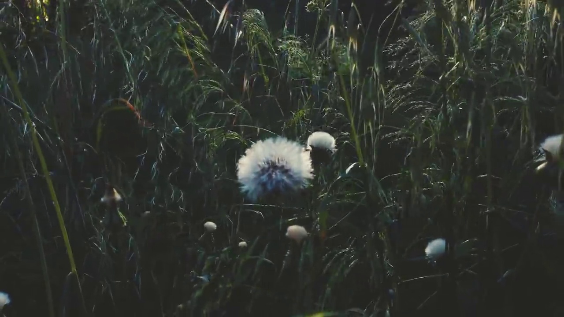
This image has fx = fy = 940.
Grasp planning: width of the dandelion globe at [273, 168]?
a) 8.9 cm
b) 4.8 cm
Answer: b
